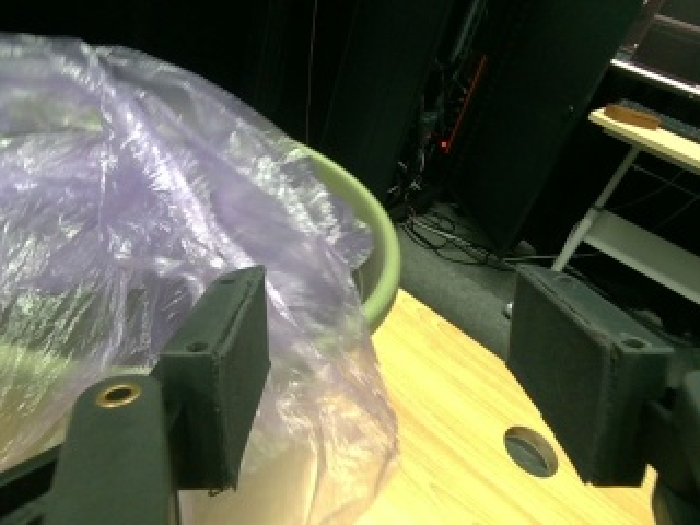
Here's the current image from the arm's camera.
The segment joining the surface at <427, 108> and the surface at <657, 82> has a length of 2.6 feet.
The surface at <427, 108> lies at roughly 6.3 feet from the camera.
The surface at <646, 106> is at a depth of 5.1 feet.
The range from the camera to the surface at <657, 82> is 4.9 feet.
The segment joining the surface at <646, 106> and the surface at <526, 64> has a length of 1.4 feet.
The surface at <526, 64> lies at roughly 5.6 feet from the camera.
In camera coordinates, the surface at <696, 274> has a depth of 5.5 feet.
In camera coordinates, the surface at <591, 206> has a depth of 5.8 feet.
